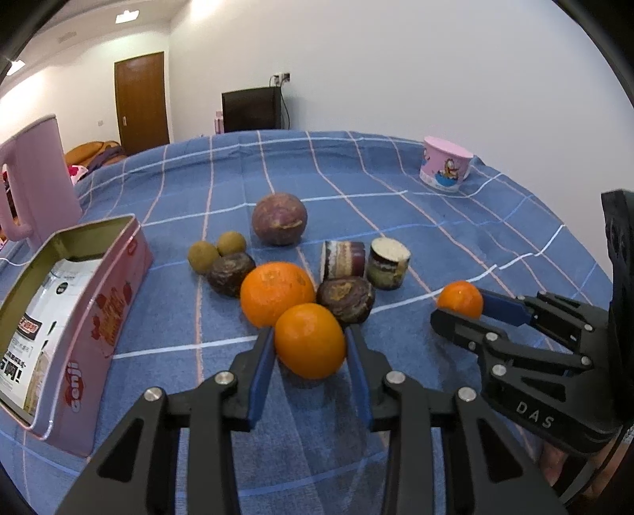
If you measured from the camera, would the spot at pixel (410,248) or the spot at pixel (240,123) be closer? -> The spot at pixel (410,248)
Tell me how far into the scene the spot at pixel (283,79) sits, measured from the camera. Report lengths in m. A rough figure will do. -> 1.3 metres
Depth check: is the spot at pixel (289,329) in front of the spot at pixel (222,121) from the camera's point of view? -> Yes
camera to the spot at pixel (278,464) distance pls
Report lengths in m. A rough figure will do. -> 0.1 metres
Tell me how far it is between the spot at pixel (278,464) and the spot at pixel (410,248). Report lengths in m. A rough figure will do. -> 0.2 metres
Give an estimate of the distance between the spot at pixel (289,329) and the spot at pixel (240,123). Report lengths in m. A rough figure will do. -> 2.0 metres
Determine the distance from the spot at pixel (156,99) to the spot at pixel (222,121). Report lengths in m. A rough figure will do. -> 2.4 metres
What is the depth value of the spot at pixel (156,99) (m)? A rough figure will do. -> 2.6 metres
